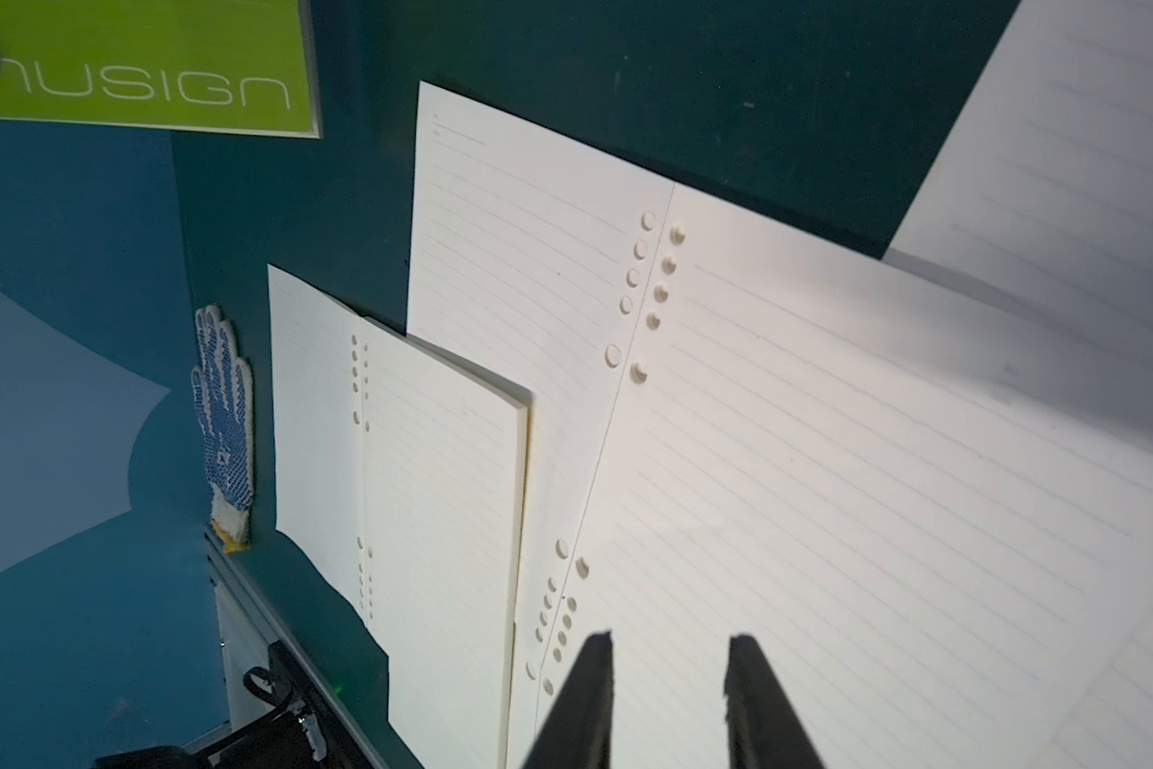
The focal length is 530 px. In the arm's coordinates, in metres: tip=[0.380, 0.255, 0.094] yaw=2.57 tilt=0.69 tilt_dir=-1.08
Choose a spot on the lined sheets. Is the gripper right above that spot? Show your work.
Lined sheets: pixel (844, 459)
Spot straight below the gripper: (815, 530)
Offset right in the picture ≈ 0.008 m
Offset up in the picture ≈ 0.022 m
Picture right, in the arm's axes = (cos(yaw), sin(yaw)) = (cos(2.57), sin(2.57)) = (-0.841, 0.541)
Picture up, in the arm's axes = (-sin(yaw), cos(yaw)) = (-0.541, -0.841)
Move = offset right × picture right + offset up × picture up = 0.008 × (-0.841, 0.541) + 0.022 × (-0.541, -0.841) = (-0.019, -0.014) m
Target = tip + move = (0.380, 0.255) + (-0.019, -0.014) = (0.361, 0.241) m
Distance to move = √((-0.019)² + (-0.014)²) = 0.024 m
Lined up (within 0.02 m)? 0.024 ≥ 0.02, so no
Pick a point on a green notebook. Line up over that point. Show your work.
Green notebook: pixel (133, 27)
Spot straight below the gripper: (815, 530)
Offset right in the picture ≈ -0.276 m
Offset up in the picture ≈ 0.171 m
Picture right, in the arm's axes = (cos(yaw), sin(yaw)) = (cos(2.57), sin(2.57)) = (-0.841, 0.541)
Picture up, in the arm's axes = (-sin(yaw), cos(yaw)) = (-0.541, -0.841)
Move = offset right × picture right + offset up × picture up = -0.276 × (-0.841, 0.541) + 0.171 × (-0.541, -0.841) = (0.140, -0.293) m
Target = tip + move = (0.380, 0.255) + (0.140, -0.293) = (0.520, -0.038) m
Distance to move = √(0.140² + (-0.293)²) = 0.325 m
Lined up before moving (within 0.02 m)? 0.325 ≥ 0.02, so no
